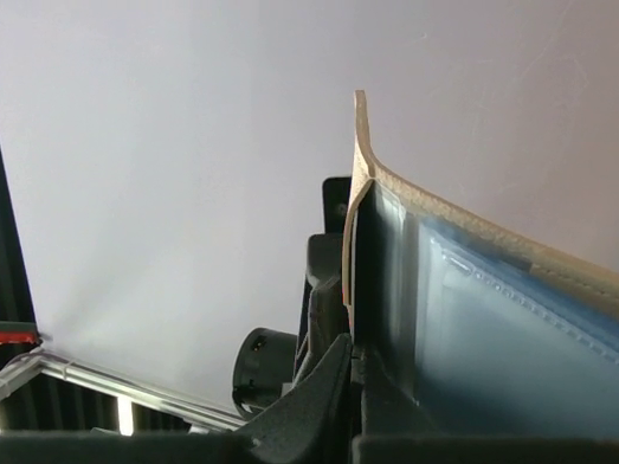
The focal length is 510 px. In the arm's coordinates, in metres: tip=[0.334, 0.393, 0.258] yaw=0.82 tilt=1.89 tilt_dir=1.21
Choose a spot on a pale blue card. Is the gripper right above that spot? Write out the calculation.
Pale blue card: at (614, 413)
Where the gripper would land: right of the image
Error right in the image ~ -0.004 m
Error up in the image ~ -0.047 m
Image right, in the arm's axes = (cos(yaw), sin(yaw)) = (cos(0.82), sin(0.82)) = (0.682, 0.731)
Image up, in the arm's axes = (-sin(yaw), cos(yaw)) = (-0.731, 0.682)
Move = error right * image right + error up * image up = -0.004 * (0.682, 0.731) + (-0.047) * (-0.731, 0.682) = (0.032, -0.035) m
New position = tip + move = (0.334, 0.393) + (0.032, -0.035) = (0.366, 0.358) m
Distance to move = sqrt(0.032**2 + (-0.035)**2) = 0.047 m
Lined up (within 0.02 m)? 0.047 >= 0.02, so no
